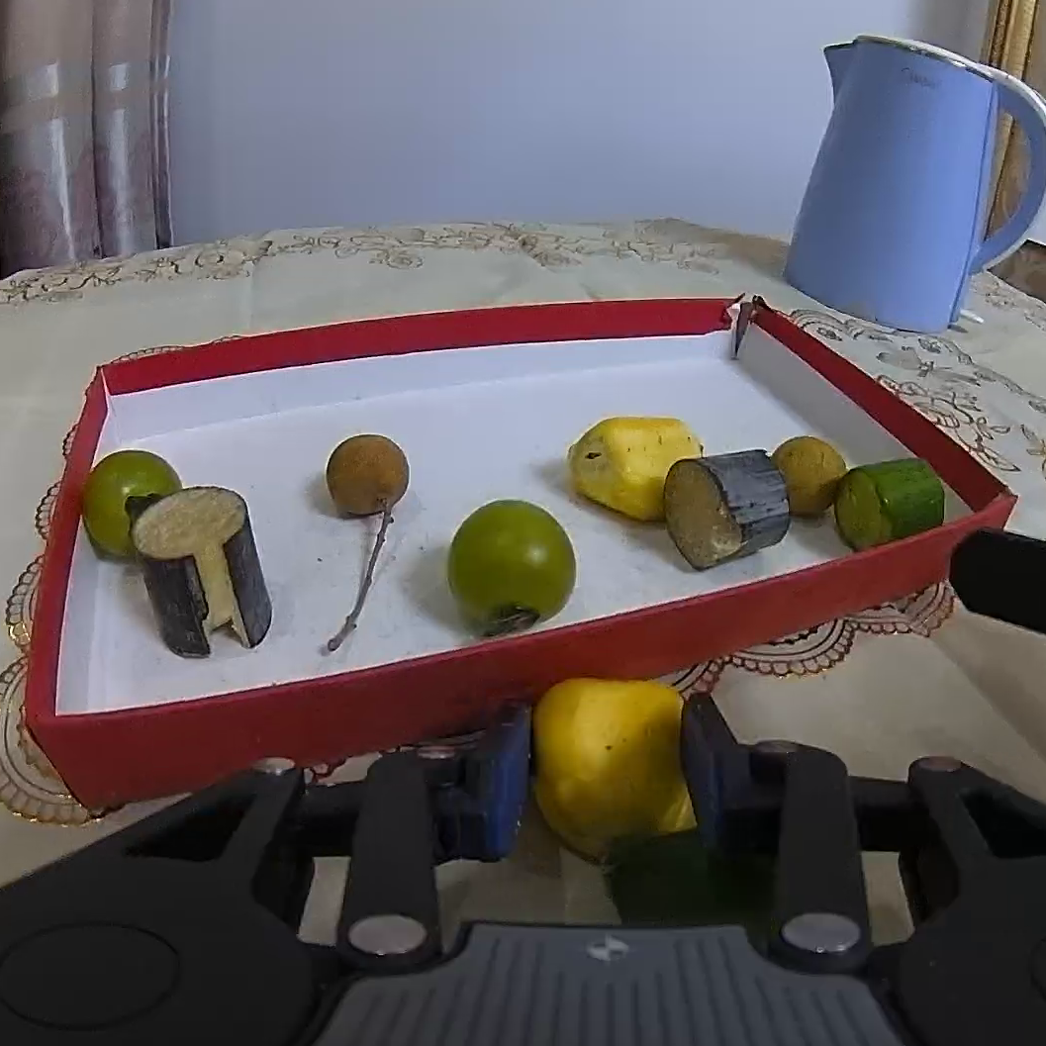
(1) If the yellow fruit at pixel (620, 459) were put where the blue kettle is and the blue kettle where the yellow fruit at pixel (620, 459) is, would the blue kettle be moving away from the camera? Format: JSON
Solution: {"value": "no"}
(2) Using a heat-style depth colormap where near is light and far is dark, would the yellow fruit at pixel (620, 459) or the blue kettle be the darker patch? Answer the blue kettle or the yellow fruit at pixel (620, 459). Format: JSON
Solution: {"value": "the blue kettle"}
(3) If the robot collected items in top-down order as shown in the photo, which of the yellow fruit at pixel (620, 459) or the blue kettle would be collected later? Format: JSON
Solution: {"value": "the yellow fruit"}
(4) Reading the image from left to right, which do you come to first, the blue kettle or the yellow fruit at pixel (620, 459)? Format: JSON
Solution: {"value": "the yellow fruit"}
(5) With sorted(objs, key=lambda o: o.x), would the blue kettle appear after or before a detection at the image's centre column? Format: JSON
Solution: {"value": "after"}
